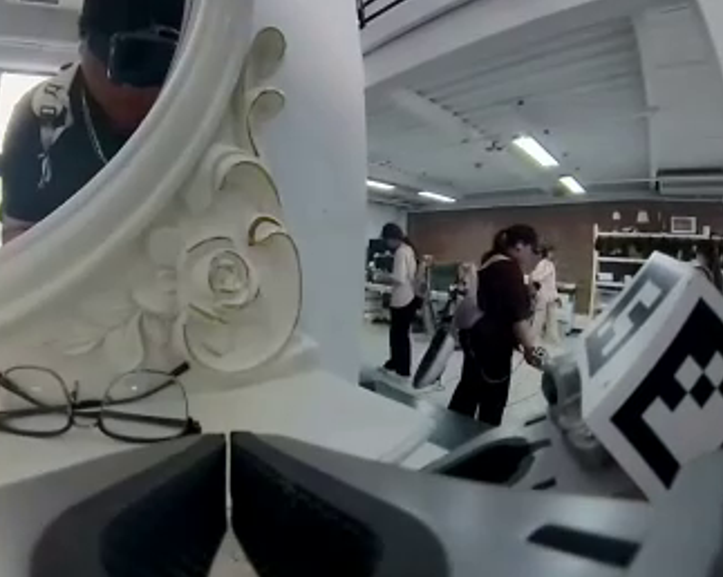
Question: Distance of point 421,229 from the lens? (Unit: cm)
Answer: 573.0 cm

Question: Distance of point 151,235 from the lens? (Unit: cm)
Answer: 20.1 cm

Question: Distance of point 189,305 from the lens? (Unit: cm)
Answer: 21.8 cm

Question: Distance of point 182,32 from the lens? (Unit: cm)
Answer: 20.1 cm

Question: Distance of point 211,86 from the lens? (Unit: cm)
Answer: 21.3 cm

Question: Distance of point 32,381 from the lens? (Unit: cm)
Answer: 14.7 cm

